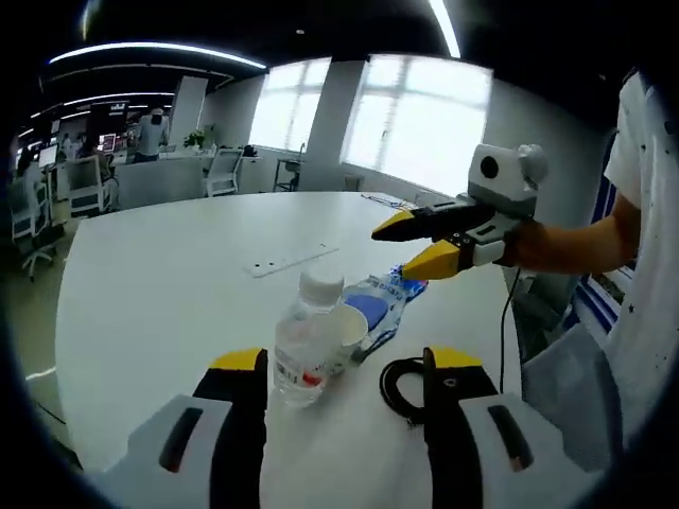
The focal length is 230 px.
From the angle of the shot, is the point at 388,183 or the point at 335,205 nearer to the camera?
the point at 335,205

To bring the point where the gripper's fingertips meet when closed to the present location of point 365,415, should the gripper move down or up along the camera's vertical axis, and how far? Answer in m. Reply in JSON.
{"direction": "down", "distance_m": 0.148}

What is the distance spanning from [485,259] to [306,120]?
3740 millimetres

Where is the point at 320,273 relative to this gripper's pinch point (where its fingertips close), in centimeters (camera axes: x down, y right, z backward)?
(-3.5, -1.5, -3.6)

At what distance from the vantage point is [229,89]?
3941 millimetres

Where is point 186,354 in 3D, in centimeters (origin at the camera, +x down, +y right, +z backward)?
(13.6, -21.1, -21.6)

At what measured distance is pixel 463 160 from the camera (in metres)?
2.132

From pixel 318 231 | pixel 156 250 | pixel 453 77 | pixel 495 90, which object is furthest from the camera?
pixel 453 77

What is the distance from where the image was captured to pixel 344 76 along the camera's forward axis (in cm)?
251.5

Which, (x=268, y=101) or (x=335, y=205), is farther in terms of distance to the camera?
(x=268, y=101)

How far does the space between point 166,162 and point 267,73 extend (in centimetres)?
426.4

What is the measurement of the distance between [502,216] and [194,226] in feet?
2.323

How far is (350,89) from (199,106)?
13.610ft

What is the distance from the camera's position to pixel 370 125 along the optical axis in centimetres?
261.4

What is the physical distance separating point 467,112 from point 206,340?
2.878 metres

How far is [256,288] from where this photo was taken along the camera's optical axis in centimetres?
39.2

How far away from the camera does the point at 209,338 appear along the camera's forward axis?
25.7cm

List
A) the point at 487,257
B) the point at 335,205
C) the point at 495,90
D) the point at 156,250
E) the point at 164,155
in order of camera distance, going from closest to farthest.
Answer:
the point at 487,257 < the point at 156,250 < the point at 335,205 < the point at 495,90 < the point at 164,155

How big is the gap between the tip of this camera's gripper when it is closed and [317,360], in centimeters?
6.0

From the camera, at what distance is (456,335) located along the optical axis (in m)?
0.398

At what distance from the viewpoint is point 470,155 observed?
6.770 ft

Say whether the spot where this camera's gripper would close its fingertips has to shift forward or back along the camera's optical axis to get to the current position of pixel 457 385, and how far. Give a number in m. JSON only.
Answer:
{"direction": "back", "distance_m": 0.055}

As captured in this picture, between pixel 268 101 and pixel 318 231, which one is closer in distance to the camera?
pixel 318 231

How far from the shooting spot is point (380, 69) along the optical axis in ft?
7.515

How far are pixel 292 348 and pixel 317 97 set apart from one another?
12.347ft

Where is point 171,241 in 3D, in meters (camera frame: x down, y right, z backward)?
(-0.027, -0.445, -0.442)

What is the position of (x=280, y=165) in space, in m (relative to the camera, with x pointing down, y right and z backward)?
(-1.350, -1.024, -3.222)
